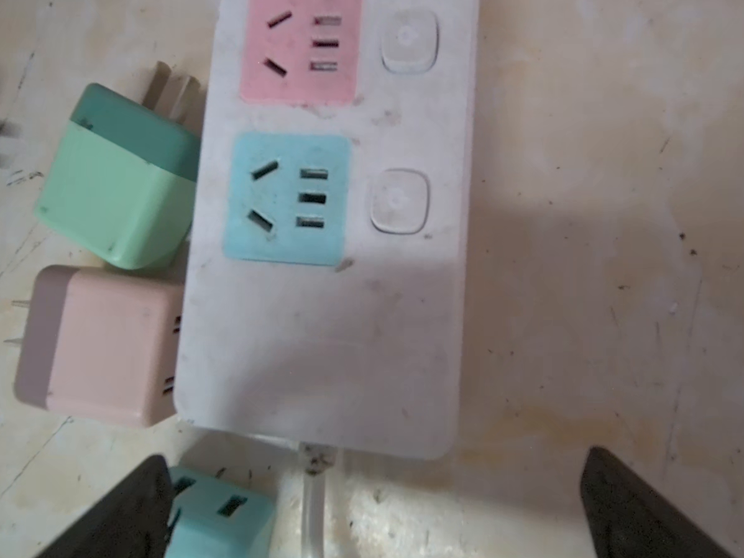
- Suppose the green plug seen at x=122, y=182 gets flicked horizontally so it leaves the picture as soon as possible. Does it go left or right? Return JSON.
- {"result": "left"}
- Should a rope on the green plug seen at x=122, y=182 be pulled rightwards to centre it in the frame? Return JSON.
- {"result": "yes"}
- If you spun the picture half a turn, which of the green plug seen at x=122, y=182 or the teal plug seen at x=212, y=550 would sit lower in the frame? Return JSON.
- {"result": "the green plug"}
